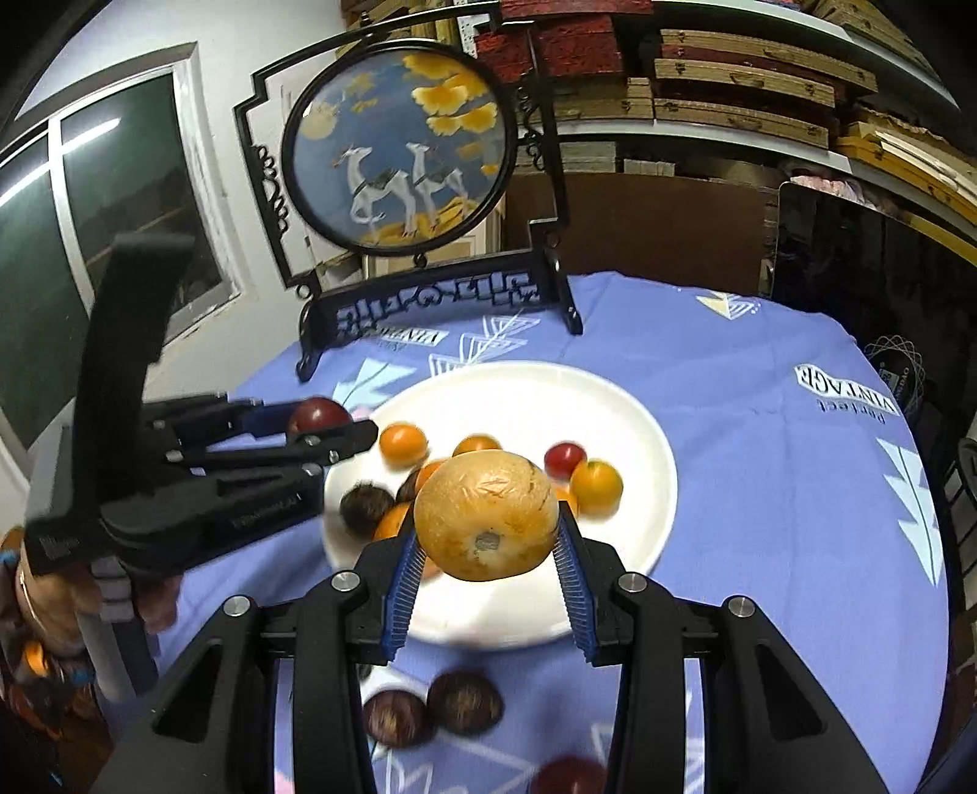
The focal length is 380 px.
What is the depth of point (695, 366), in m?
0.360
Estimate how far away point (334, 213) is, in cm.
41.1
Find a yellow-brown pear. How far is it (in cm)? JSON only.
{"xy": [487, 513], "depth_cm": 9.5}
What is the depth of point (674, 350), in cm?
39.0
